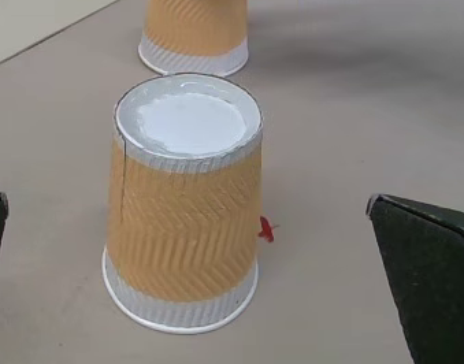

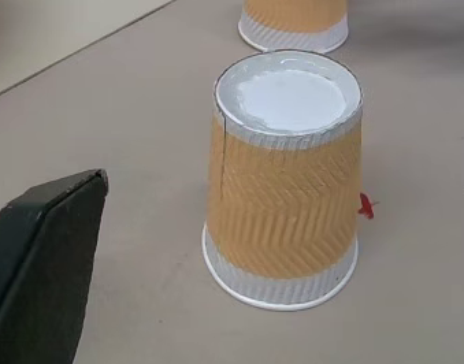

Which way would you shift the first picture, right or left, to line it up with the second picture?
right
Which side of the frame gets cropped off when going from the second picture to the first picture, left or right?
left
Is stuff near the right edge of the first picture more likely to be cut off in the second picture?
yes
